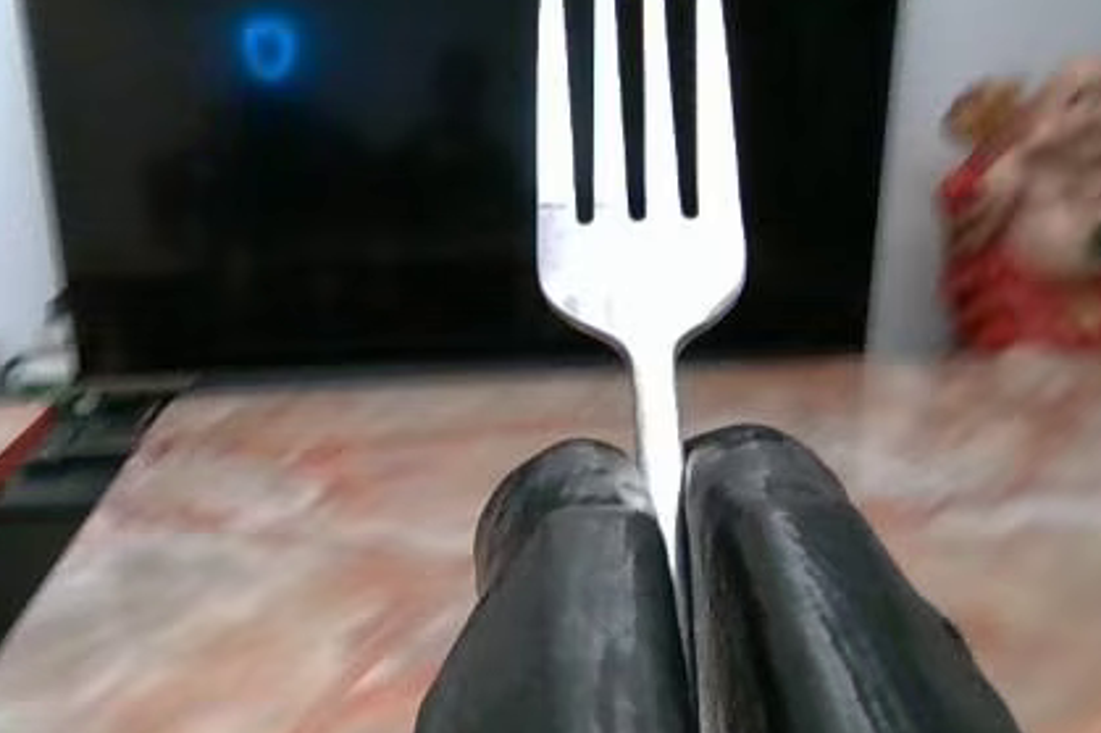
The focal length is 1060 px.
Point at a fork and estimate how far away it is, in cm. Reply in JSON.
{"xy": [647, 282], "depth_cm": 11.5}
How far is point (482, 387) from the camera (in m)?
0.935
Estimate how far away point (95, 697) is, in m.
0.441
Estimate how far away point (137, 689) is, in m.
0.447
